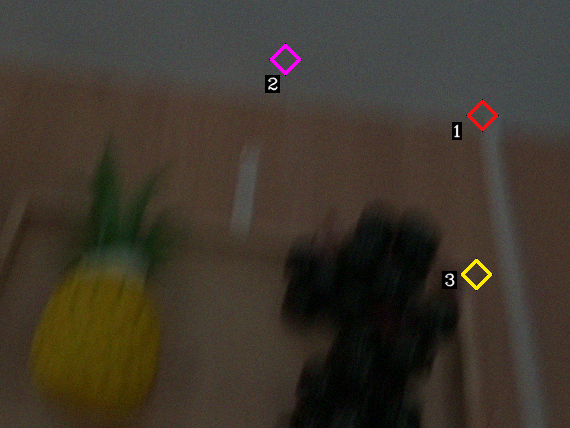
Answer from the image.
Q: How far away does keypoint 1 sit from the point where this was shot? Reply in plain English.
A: The photo places keypoint 1 at a depth of 22.6 inches.
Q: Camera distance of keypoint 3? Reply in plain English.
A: The distance between the camera and keypoint 3 comes out to 19.1 inches.
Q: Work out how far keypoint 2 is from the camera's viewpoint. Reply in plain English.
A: From the lens, keypoint 2 is about 21.6 inches away.
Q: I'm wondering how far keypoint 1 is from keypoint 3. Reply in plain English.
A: Measured point to point, keypoint 3 and keypoint 1 are 5.5 inches apart.
